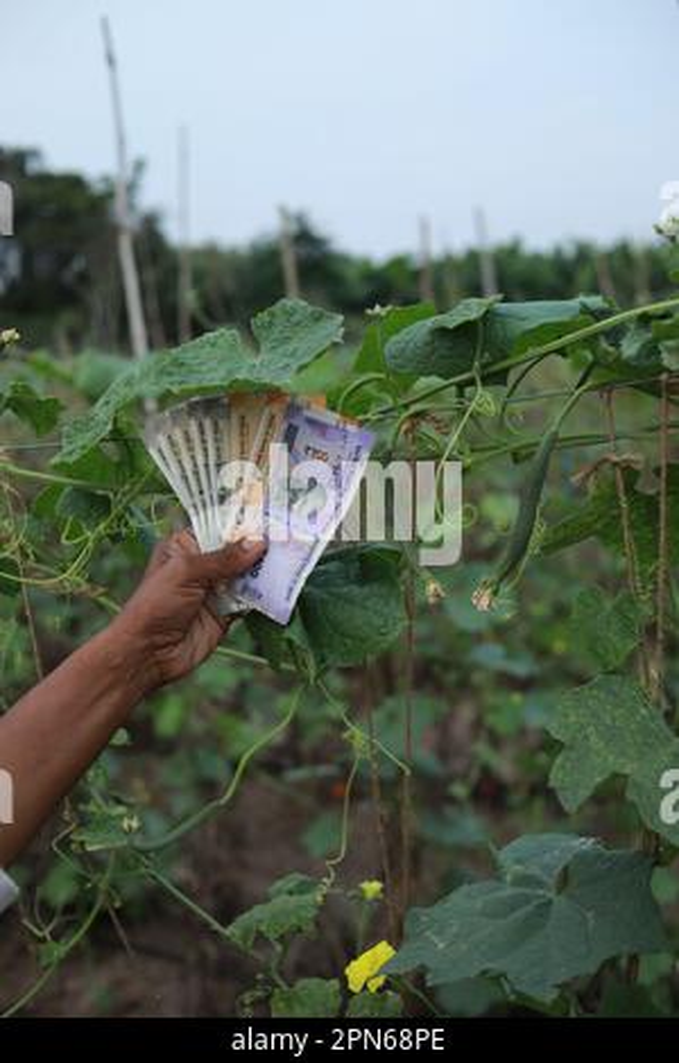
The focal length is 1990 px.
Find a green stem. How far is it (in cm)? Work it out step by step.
Pixel: (231, 785)
Opposite edges: (155, 851), (304, 688)
Size in the image = √((304 - 155)² + (851 - 688)²) = 221 px
True size ≈ 16.8 cm
Depth = focal length · true size / size in the image = 1990 · 16.8 / 221 = 151.3 cm
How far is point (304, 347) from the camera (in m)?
1.291
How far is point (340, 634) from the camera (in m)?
1.372
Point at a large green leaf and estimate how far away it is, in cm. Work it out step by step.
Pixel: (213, 367)
Opposite edges: (64, 430), (340, 317)
Size in the image = √((340 - 64)² + (430 - 317)²) = 298 px
True size ≈ 19.5 cm
Depth = focal length · true size / size in the image = 1990 · 19.5 / 298 = 130.2 cm
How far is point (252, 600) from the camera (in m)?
1.335
